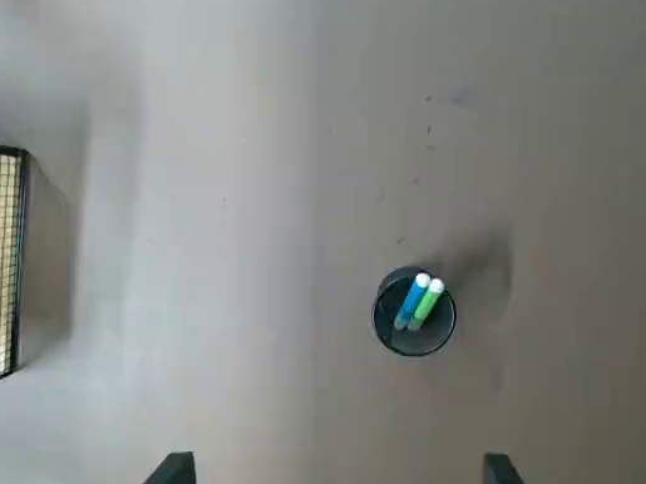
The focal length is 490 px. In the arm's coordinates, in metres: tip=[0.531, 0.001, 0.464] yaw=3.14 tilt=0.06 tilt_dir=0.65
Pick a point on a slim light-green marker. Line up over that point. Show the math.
Slim light-green marker: at (424, 306)
Spot straight below the gripper: (381, 275)
Error right in the image: about 0.048 m
Error up in the image: about -0.023 m
Image right, in the arm's axes = (cos(yaw), sin(yaw)) = (cos(3.14), sin(3.14)) = (-1.000, 0.002)
Image up, in the arm's axes = (-sin(yaw), cos(yaw)) = (-0.002, -1.000)
Move = error right * image right + error up * image up = 0.048 * (-1.000, 0.002) + (-0.023) * (-0.002, -1.000) = (-0.048, 0.023) m
New position = tip + move = (0.531, 0.001) + (-0.048, 0.023) = (0.483, 0.024) m
Distance to move = sqrt((-0.048)^2 + 0.023^2) = 0.053 m
Lined up to begin with (within 0.02 m)? 0.053 >= 0.02, so no
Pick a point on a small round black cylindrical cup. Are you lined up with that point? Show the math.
Small round black cylindrical cup: at (397, 336)
Spot straight below the gripper: (381, 275)
Error right in the image: about 0.019 m
Error up in the image: about -0.067 m
Image right, in the arm's axes = (cos(yaw), sin(yaw)) = (cos(3.14), sin(3.14)) = (-1.000, 0.002)
Image up, in the arm's axes = (-sin(yaw), cos(yaw)) = (-0.002, -1.000)
Move = error right * image right + error up * image up = 0.019 * (-1.000, 0.002) + (-0.067) * (-0.002, -1.000) = (-0.019, 0.067) m
New position = tip + move = (0.531, 0.001) + (-0.019, 0.067) = (0.512, 0.068) m
Distance to move = sqrt((-0.019)^2 + 0.067^2) = 0.070 m
Lined up (within 0.02 m)? 0.070 >= 0.02, so no
